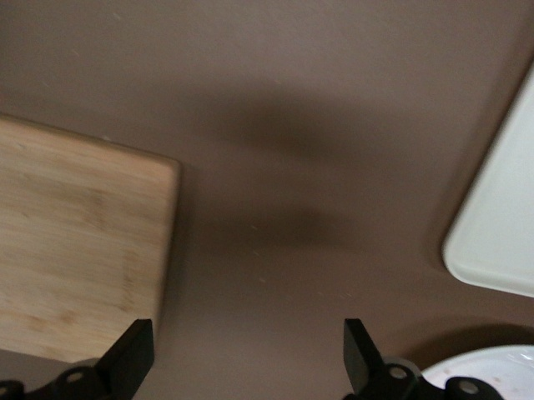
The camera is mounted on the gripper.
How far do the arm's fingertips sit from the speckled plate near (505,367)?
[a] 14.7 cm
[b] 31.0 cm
b
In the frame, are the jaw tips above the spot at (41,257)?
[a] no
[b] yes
a
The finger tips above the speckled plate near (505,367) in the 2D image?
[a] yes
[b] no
a
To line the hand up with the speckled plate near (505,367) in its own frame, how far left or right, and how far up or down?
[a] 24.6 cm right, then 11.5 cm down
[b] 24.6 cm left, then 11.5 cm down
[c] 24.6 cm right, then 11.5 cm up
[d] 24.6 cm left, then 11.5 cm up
a
